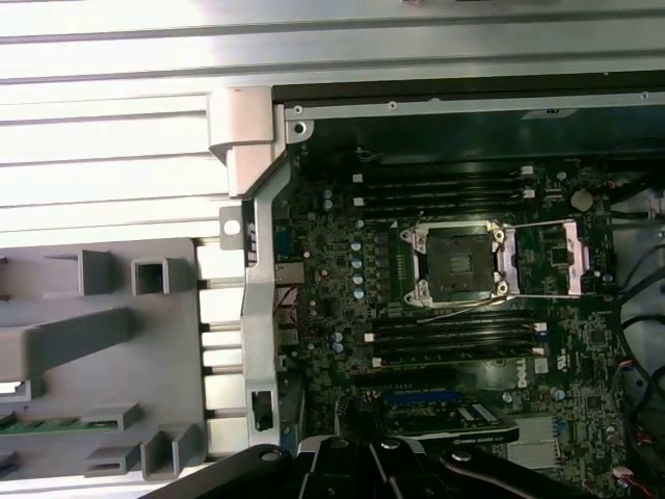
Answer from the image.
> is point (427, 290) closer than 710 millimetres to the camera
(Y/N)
Y
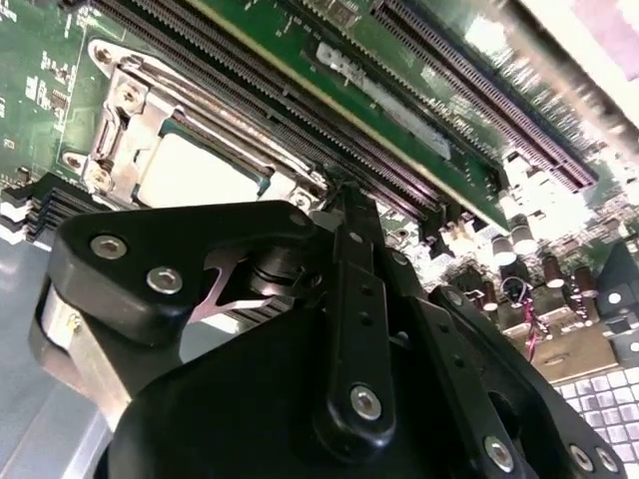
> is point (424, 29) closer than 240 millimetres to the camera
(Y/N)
Y
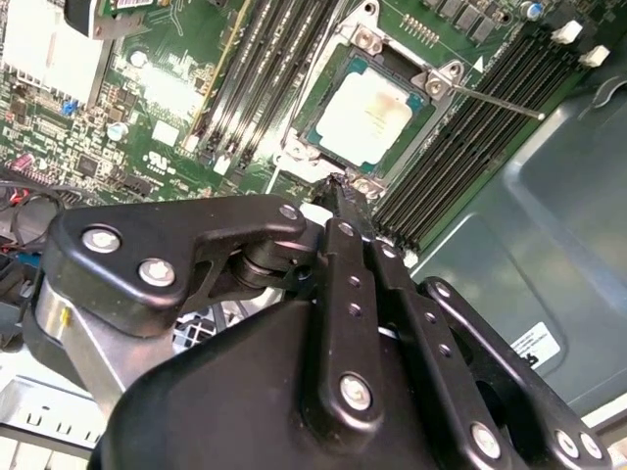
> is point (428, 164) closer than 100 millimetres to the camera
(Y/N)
N
